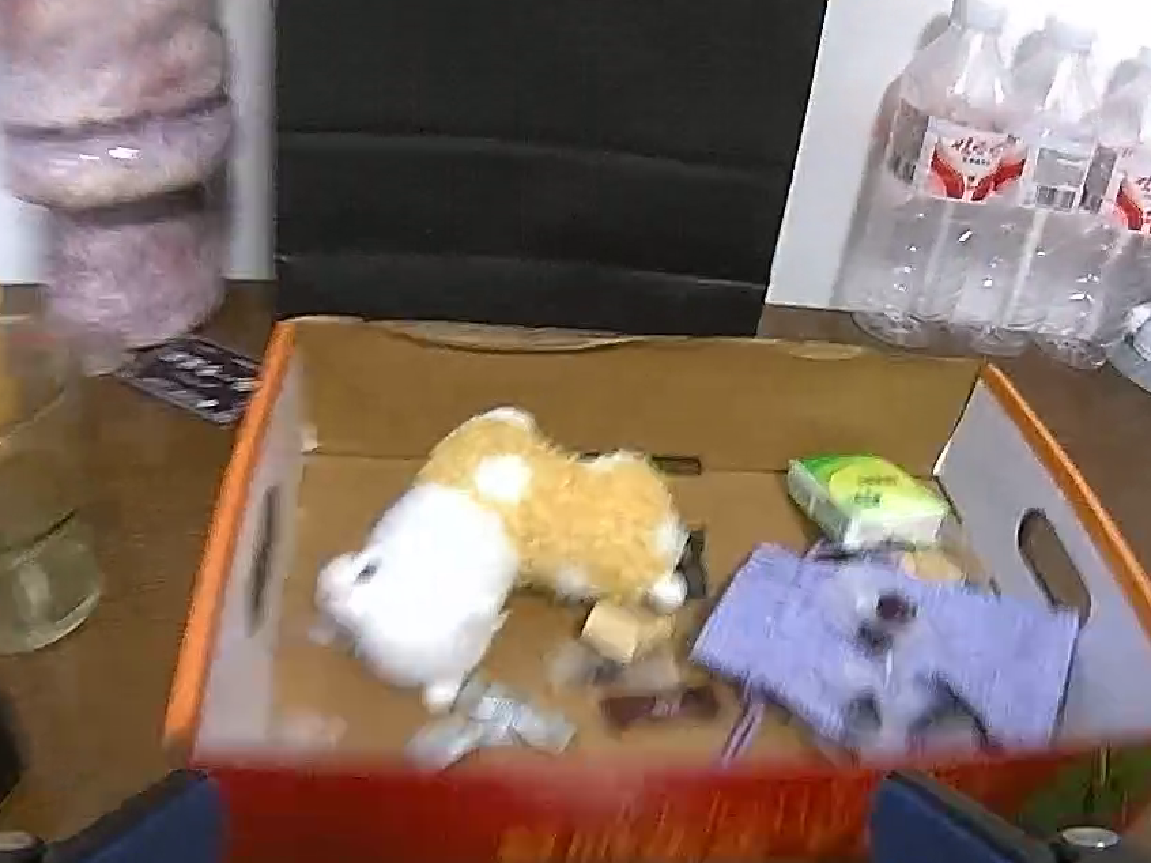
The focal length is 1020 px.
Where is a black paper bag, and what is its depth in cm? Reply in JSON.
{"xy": [558, 25], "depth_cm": 42.5}
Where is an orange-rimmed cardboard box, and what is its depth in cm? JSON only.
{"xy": [231, 556], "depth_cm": 31.6}
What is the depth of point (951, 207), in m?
0.551
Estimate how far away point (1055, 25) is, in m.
0.499
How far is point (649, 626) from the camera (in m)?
0.379
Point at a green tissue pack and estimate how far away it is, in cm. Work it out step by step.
Position in the image: (871, 501)
Opposite edges: (793, 502), (947, 502)
Size in the image = 947 − 793 = 154 px
Actual size ≈ 7.0 cm
Depth = focal length × actual size ÷ size in the image = 1020 × 7.0 ÷ 154 = 46.4 cm
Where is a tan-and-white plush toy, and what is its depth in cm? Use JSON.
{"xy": [517, 542], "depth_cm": 37.2}
